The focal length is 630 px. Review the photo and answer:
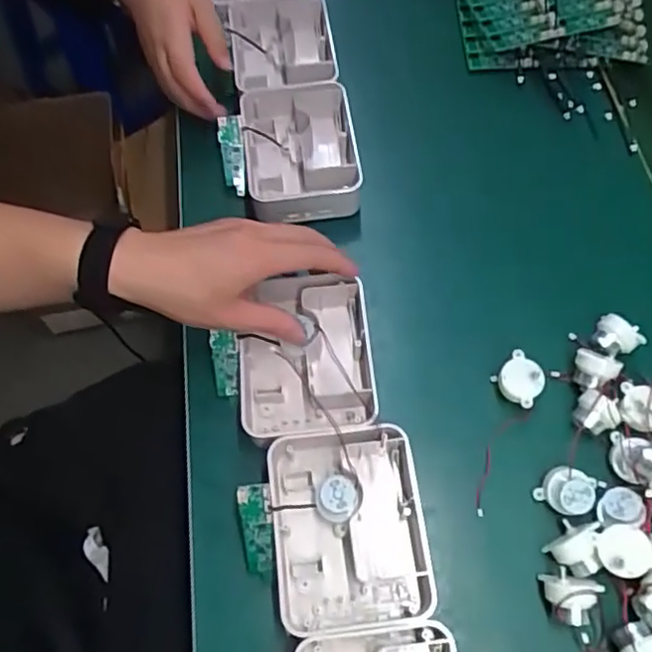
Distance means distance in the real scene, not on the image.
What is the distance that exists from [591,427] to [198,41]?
48.5cm

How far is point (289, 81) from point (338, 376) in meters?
0.30

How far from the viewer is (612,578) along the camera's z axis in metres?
0.42

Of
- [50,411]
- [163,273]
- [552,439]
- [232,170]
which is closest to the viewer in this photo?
[163,273]

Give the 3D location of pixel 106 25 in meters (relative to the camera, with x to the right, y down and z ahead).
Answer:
(-0.407, -0.558, 1.167)

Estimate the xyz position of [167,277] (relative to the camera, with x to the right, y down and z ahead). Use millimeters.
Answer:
(-107, -32, 423)

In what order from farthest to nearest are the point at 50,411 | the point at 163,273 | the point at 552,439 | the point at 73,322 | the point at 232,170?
the point at 73,322, the point at 50,411, the point at 232,170, the point at 552,439, the point at 163,273

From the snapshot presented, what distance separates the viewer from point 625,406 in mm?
467

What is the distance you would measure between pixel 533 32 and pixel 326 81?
0.714ft

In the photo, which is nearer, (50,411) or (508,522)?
(508,522)

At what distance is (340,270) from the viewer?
46.9 centimetres

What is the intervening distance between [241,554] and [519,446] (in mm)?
220

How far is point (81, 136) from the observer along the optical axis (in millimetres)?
1141

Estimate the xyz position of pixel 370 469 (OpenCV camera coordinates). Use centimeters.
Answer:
(3.3, 10.8, 47.5)

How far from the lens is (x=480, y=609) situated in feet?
1.44

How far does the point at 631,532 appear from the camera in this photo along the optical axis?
0.41m

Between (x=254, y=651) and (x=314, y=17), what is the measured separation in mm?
585

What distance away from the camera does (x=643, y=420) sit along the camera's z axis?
0.46 metres

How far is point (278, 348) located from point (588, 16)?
1.551 ft

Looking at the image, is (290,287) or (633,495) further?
(290,287)

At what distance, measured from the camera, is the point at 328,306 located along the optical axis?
526 mm

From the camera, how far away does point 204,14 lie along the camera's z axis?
1.940 ft

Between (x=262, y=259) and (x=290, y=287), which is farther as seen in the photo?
(x=290, y=287)
